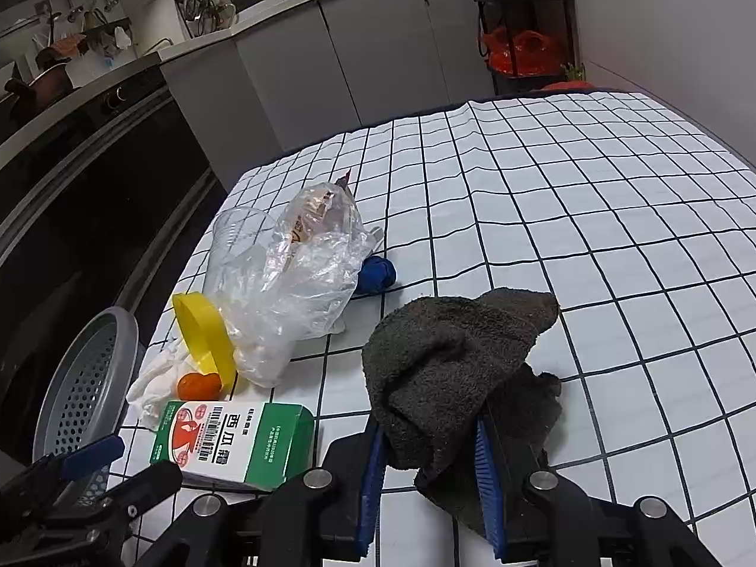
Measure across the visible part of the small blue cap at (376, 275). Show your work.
Physical size ≈ 2.5 cm
Edges: (373, 294), (381, 256)
Apparent size = √((381 - 373)² + (294 - 256)²) = 39 px
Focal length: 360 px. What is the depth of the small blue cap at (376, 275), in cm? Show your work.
Distance = focal length · physical size / apparent size = 360 · 2.5 / 39 = 23.1 cm
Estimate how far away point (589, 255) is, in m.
0.238
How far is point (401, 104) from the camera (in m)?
1.201
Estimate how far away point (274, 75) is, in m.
1.039
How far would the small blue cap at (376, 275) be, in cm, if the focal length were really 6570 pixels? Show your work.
Distance = focal length · physical size / apparent size = 6570 · 2.5 / 39 = 421.2 cm
